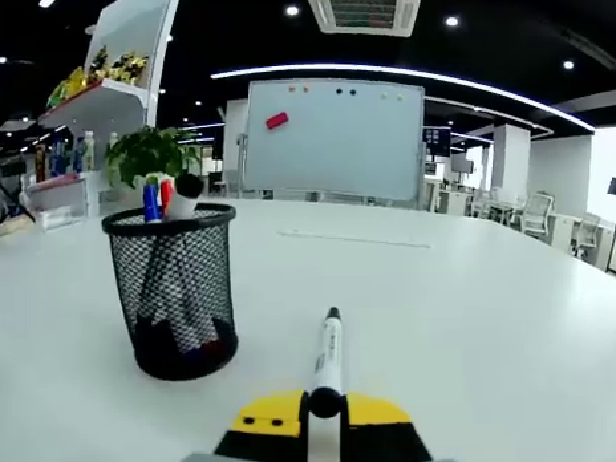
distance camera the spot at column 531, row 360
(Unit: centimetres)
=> 14.9
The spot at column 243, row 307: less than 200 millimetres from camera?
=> No.
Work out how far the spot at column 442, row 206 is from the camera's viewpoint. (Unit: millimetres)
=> 5170
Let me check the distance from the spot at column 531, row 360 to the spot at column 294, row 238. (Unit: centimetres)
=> 41.9
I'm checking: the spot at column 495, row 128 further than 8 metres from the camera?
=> No.
